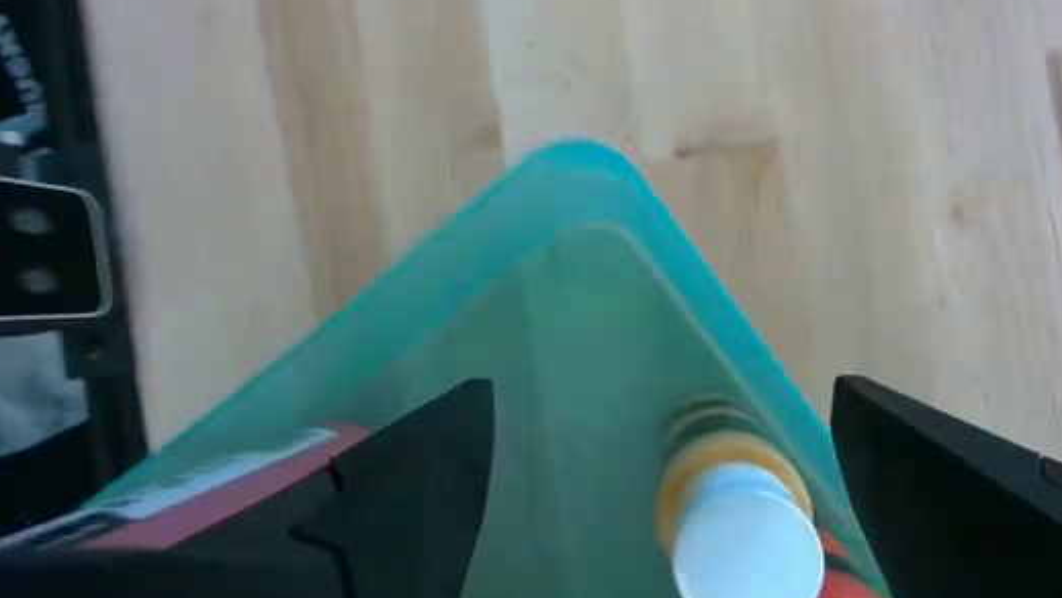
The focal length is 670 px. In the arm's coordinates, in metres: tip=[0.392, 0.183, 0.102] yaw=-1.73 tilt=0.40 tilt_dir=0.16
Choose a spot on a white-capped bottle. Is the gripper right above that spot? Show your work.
White-capped bottle: at (749, 545)
Where the gripper would land: (694, 362)
Gap right in the image: about 0.011 m
Gap up in the image: about -0.025 m
Image right, in the arm's axes = (cos(yaw), sin(yaw)) = (cos(-1.73), sin(-1.73)) = (-0.159, -0.987)
Image up, in the arm's axes = (-sin(yaw), cos(yaw)) = (0.987, -0.159)
Move = gap right * image right + gap up * image up = 0.011 * (-0.159, -0.987) + (-0.025) * (0.987, -0.159) = (-0.026, -0.007) m
New position = tip + move = (0.392, 0.183) + (-0.026, -0.007) = (0.366, 0.176) m
Length of the move = sqrt((-0.026)^2 + (-0.007)^2) = 0.027 m
Lined up (within 0.02 m)? 0.027 >= 0.02, so no
